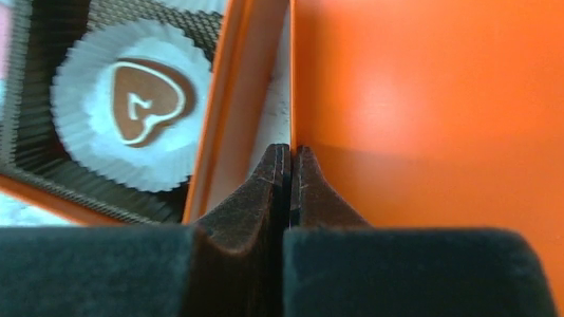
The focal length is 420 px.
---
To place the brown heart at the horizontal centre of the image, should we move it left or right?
right
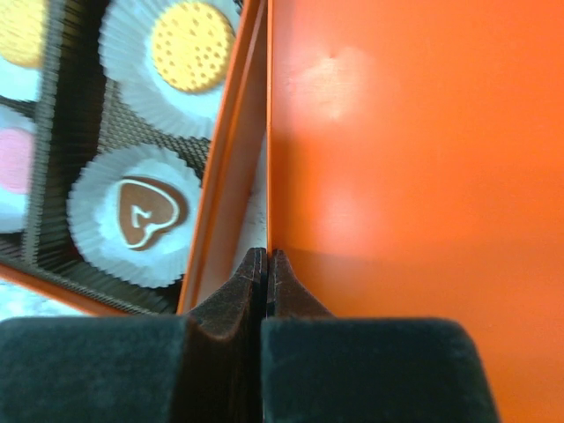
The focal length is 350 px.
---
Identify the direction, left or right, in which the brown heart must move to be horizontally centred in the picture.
right
